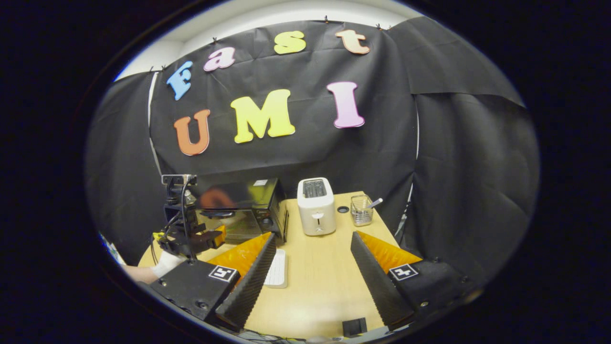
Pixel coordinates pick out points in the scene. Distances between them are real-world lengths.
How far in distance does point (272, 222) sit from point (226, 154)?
60.8 cm

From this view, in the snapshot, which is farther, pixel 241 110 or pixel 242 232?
pixel 241 110

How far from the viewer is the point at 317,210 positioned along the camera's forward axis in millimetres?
485

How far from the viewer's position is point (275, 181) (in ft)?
1.955

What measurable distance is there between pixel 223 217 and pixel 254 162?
1.537 ft

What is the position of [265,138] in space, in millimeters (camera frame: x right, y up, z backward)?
(-230, 230, -786)

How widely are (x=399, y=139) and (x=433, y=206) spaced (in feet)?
1.624

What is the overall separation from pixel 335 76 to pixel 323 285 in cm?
103.1

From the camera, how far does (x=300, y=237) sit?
533mm

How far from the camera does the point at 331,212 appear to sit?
0.501m

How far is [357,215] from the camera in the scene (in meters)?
0.523

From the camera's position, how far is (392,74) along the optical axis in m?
0.612

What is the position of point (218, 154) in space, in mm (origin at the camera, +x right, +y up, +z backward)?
(-543, 149, -805)

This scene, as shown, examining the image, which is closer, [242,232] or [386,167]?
[242,232]

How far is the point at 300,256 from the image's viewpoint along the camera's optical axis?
441mm

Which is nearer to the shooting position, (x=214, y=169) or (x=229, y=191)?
(x=229, y=191)

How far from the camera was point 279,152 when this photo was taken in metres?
0.806

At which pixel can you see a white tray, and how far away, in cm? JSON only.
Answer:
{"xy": [277, 267], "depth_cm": 37.7}

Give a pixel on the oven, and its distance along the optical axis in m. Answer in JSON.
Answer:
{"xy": [243, 203], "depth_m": 0.446}
